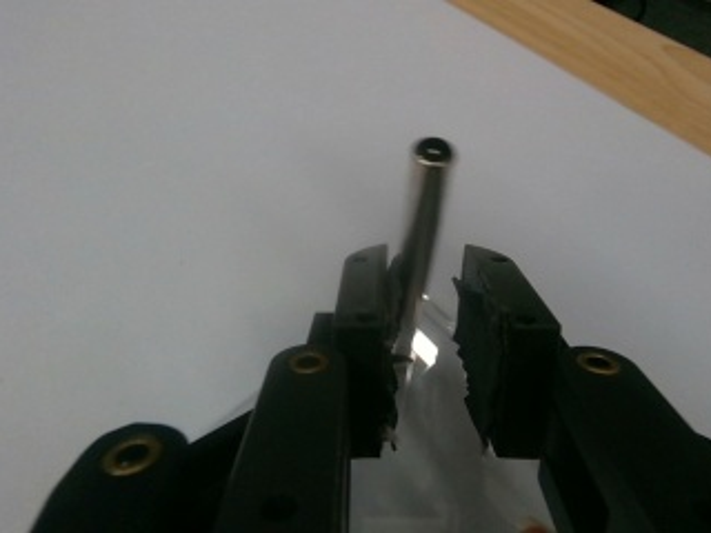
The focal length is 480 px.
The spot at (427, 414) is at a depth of 0.11 meters.
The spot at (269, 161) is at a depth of 0.16 meters.
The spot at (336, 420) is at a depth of 0.06 meters.
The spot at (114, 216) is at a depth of 0.15 meters.
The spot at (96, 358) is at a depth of 0.12 meters.
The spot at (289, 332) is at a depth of 0.13 meters.
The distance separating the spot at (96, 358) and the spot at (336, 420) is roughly 0.09 meters.
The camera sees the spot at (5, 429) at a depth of 0.11 meters.
